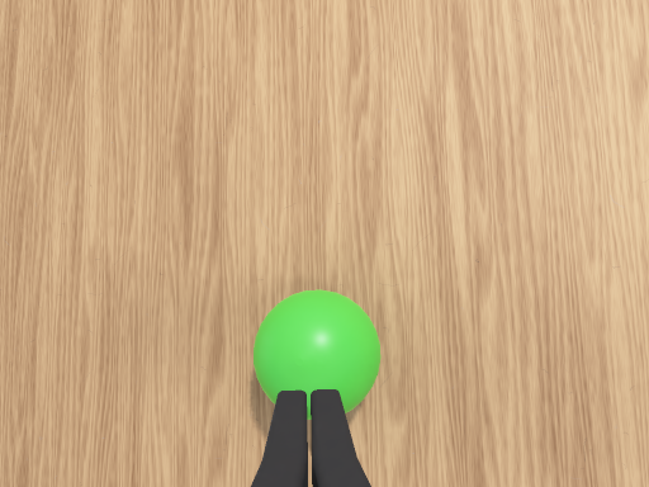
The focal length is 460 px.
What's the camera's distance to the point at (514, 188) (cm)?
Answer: ~26 cm
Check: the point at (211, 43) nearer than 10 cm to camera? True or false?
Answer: false
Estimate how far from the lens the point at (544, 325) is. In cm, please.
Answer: ~25 cm
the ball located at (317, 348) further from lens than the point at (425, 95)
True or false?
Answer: false
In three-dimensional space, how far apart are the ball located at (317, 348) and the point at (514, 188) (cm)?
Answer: ~15 cm
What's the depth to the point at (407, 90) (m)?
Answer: ~0.28 m
